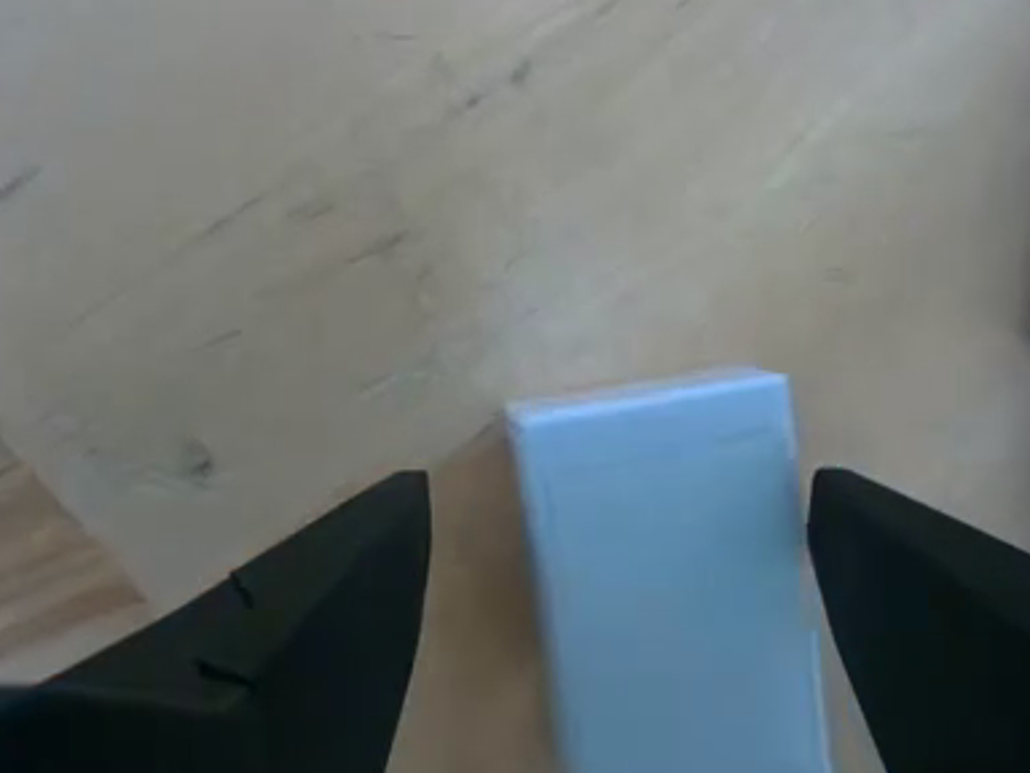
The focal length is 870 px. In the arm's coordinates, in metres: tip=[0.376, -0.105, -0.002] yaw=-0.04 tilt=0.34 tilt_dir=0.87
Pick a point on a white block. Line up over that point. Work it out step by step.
White block: at (663, 583)
Where the gripper would land: (629, 500)
Offset right in the image ≈ 0.003 m
Offset up in the image ≈ -0.010 m
Image right, in the arm's axes = (cos(yaw), sin(yaw)) = (cos(-0.04), sin(-0.04)) = (0.999, -0.040)
Image up, in the arm's axes = (-sin(yaw), cos(yaw)) = (0.040, 0.999)
Move = offset right × image right + offset up × image up = 0.003 × (0.999, -0.040) + (-0.010) × (0.040, 0.999) = (0.003, -0.010) m
Target = tip + move = (0.376, -0.105) + (0.003, -0.010) = (0.379, -0.115) m
Distance to move = √(0.003² + (-0.010)²) = 0.010 m
Lined up before the move (within 0.02 m)? 0.010 < 0.02, so yes
